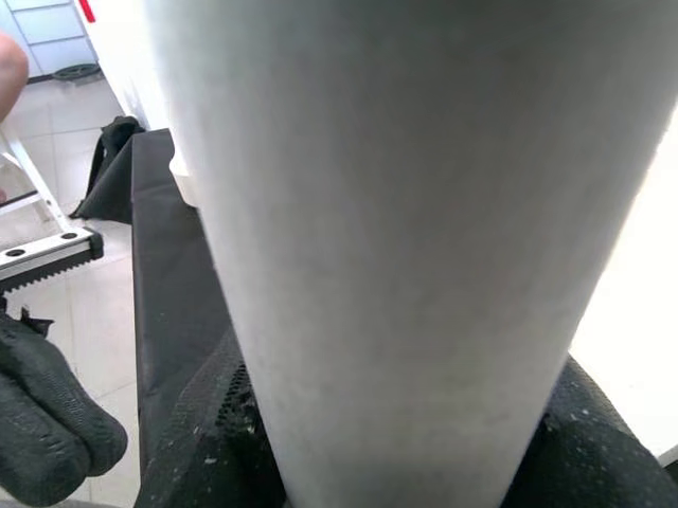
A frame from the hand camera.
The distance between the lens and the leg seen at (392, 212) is 1.6 inches.
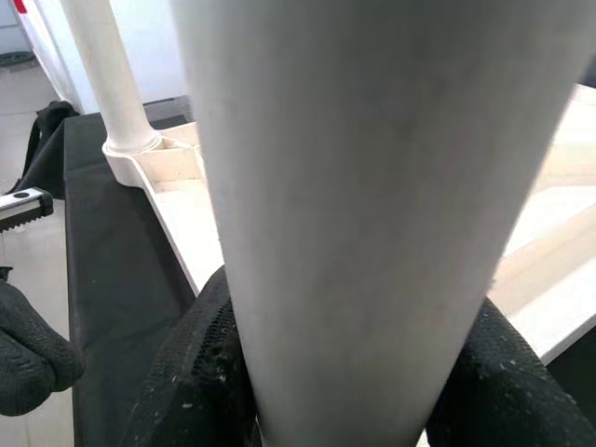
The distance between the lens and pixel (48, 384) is 5.0 inches.
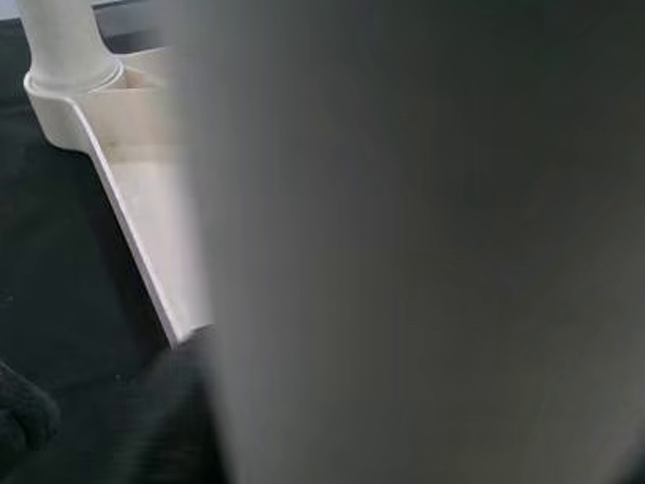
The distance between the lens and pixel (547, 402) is 2.2 inches.
